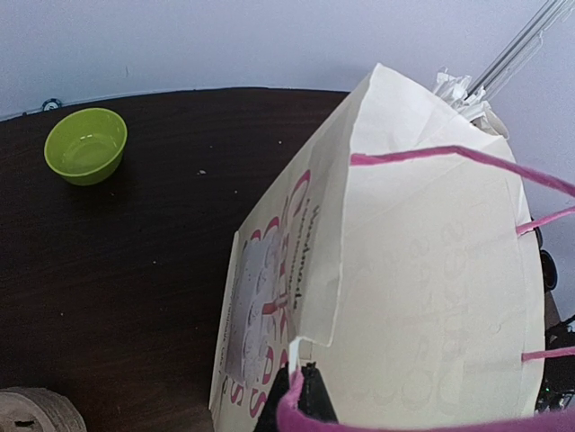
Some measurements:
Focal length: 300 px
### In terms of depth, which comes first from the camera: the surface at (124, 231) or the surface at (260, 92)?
surface at (124, 231)

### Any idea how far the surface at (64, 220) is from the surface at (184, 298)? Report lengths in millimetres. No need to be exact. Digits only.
186

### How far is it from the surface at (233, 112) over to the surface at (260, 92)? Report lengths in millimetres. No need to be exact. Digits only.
80

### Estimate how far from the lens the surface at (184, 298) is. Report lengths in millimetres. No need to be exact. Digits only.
321

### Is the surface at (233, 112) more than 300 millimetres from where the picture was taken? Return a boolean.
true

